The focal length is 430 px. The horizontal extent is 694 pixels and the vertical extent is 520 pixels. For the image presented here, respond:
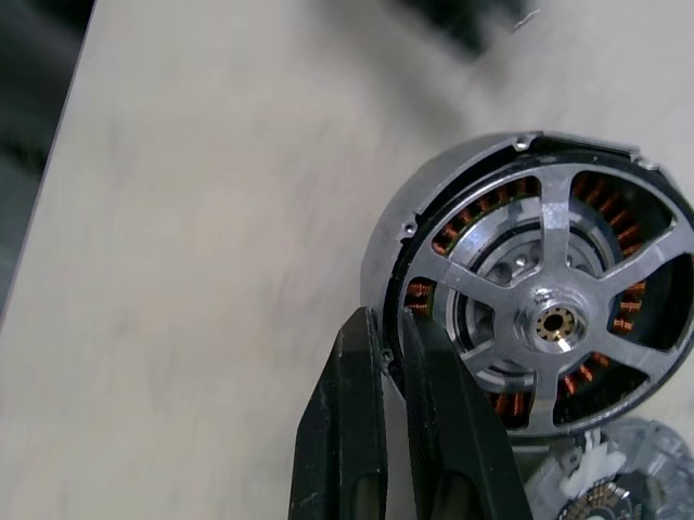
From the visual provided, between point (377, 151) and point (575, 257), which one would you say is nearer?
point (575, 257)

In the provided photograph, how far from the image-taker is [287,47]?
160 mm

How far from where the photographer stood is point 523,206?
9.1 centimetres

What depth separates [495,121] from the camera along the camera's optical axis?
0.574 feet

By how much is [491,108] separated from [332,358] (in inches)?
5.48

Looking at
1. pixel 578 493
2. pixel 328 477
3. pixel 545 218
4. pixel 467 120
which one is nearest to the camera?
pixel 328 477

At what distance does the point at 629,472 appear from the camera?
14.4 cm

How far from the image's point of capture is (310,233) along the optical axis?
14.7 cm

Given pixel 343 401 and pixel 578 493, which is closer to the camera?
pixel 343 401

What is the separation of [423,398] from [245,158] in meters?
0.11

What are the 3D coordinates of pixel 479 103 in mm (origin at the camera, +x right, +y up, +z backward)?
(56, 64, -174)

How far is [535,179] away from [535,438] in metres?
0.06

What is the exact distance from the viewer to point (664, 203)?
0.09m

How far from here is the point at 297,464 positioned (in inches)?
2.46

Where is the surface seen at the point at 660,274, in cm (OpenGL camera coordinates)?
(7.2, -0.3, -9.6)

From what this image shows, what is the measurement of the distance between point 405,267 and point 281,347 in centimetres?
5.9

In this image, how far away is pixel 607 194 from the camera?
9.4 centimetres

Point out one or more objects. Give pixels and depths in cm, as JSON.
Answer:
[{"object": "rotor", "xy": [553, 321], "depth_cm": 9.5}, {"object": "housing", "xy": [539, 284], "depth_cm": 9.1}]
